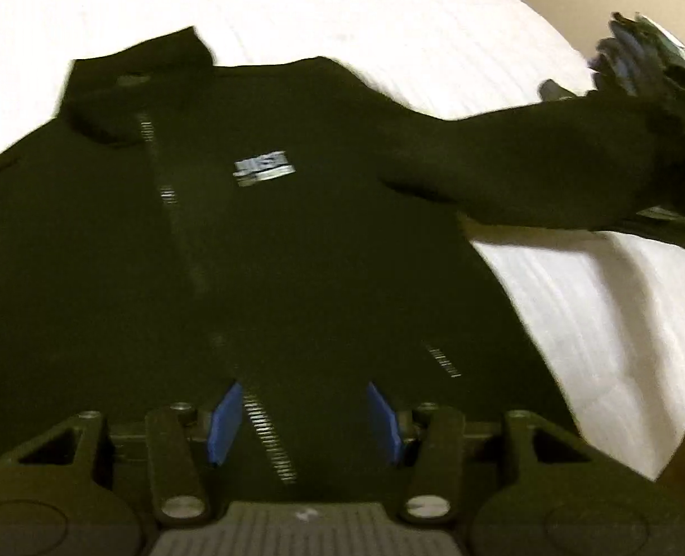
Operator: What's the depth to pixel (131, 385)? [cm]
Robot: about 25.7cm
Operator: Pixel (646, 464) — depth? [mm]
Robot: about 353mm
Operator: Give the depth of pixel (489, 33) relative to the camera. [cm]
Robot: about 64.7cm
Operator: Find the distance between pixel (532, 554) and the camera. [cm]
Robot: about 4.5cm
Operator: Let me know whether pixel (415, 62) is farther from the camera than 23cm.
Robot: yes
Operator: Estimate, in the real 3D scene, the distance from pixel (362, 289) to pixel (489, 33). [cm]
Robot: about 61.9cm
